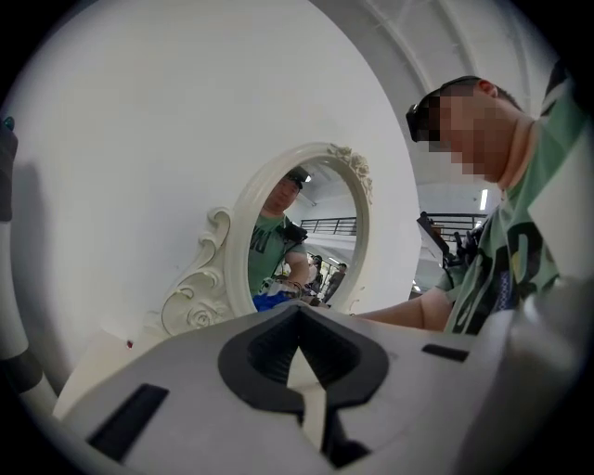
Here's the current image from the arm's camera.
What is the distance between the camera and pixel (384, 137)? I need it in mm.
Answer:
About 719 mm.
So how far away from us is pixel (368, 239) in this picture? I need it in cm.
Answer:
About 56.0 cm.
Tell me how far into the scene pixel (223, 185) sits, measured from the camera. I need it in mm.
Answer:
About 277 mm.
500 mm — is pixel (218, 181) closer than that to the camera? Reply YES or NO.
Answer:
YES.
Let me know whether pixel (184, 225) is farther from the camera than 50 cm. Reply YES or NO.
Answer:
NO.
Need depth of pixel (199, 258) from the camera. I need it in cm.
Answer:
About 25.7 cm.
